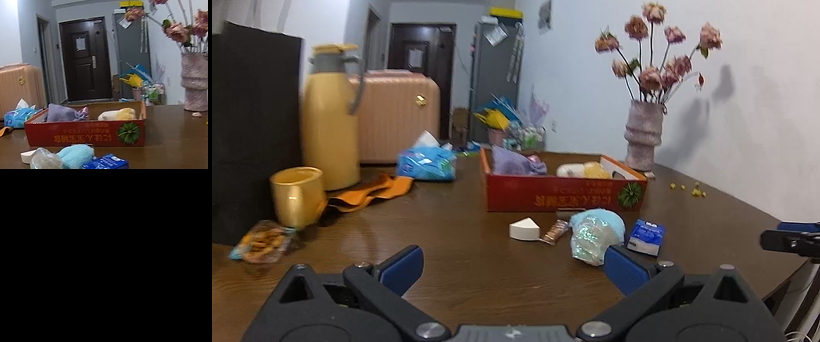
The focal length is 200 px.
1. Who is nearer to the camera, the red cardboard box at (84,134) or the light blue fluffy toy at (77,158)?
The light blue fluffy toy.
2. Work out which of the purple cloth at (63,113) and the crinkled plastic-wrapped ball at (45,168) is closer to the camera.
The crinkled plastic-wrapped ball.
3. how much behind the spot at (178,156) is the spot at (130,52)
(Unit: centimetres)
292.7cm.
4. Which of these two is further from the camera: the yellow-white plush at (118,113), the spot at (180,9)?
The spot at (180,9).
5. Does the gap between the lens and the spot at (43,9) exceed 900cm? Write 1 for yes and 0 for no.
0
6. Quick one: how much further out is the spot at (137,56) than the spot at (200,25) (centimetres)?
269.1cm.
